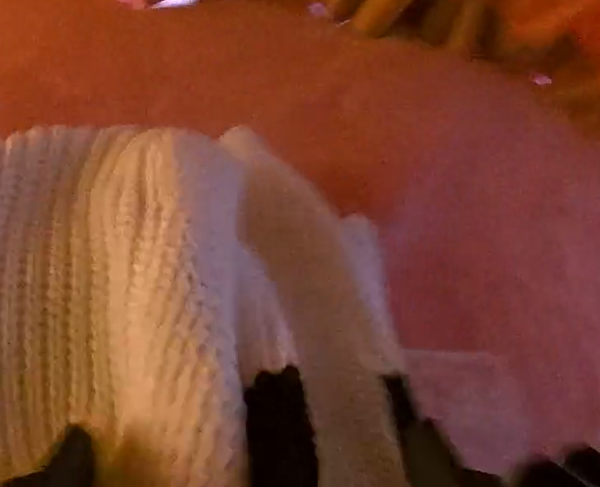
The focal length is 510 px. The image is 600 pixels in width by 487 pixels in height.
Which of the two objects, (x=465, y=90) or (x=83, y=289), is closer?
(x=83, y=289)

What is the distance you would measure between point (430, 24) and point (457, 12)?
34 mm

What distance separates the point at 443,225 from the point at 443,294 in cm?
6.3

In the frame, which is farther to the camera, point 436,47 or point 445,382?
point 436,47

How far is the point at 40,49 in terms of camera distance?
310mm

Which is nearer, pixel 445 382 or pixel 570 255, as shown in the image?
pixel 445 382

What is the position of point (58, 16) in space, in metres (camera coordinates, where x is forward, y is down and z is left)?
(0.341, -0.183, 0.182)

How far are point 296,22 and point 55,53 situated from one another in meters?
0.23

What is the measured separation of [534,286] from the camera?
0.36m

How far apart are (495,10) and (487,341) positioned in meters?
0.40

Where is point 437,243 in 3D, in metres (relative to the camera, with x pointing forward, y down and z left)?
(0.347, -0.001, -0.095)

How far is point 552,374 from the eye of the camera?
12.10 inches

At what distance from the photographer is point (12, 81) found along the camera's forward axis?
0.28 m

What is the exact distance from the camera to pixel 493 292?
34.0 centimetres

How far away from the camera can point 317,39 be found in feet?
1.47

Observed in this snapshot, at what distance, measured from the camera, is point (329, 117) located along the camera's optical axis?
381 millimetres

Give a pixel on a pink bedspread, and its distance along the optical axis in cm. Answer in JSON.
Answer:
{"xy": [542, 265], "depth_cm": 37.9}

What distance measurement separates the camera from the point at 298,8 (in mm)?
474
